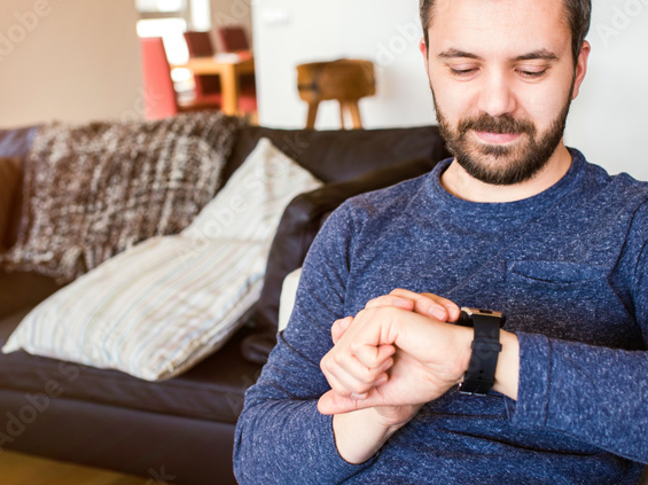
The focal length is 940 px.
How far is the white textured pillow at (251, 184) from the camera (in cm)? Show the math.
Endpoints: (269, 139), (185, 237)
Actual size ≈ 32.4 cm
Size in the image = sqrt((269 - 185)^2 + (237 - 139)^2) = 129 px
Distance = focal length * actual size / size in the image = 940 * 32.4 / 129 = 236.1 cm
